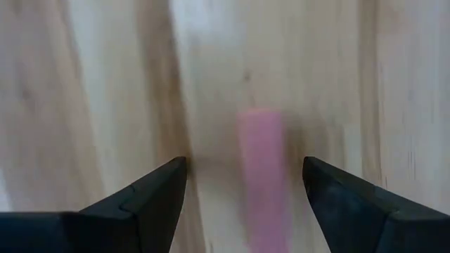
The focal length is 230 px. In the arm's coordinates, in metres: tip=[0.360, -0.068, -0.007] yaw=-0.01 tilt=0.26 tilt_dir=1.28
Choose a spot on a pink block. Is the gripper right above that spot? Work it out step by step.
Pink block: pixel (262, 172)
Spot straight below the gripper: (246, 166)
Error right in the picture ≈ 0.009 m
Error up in the picture ≈ -0.003 m
Picture right, in the arm's axes = (cos(yaw), sin(yaw)) = (cos(-0.01), sin(-0.01)) = (1.000, -0.010)
Picture up, in the arm's axes = (-sin(yaw), cos(yaw)) = (0.010, 1.000)
Move = error right · picture right + error up · picture up = 0.009 · (1.000, -0.010) + (-0.003) · (0.010, 1.000) = (0.009, -0.003) m
Target = tip + move = (0.360, -0.068) + (0.009, -0.003) = (0.369, -0.071) m
Distance to move = √(0.009² + (-0.003)²) = 0.009 m
Lined up (within 0.02 m)? 0.009 < 0.02, so yes
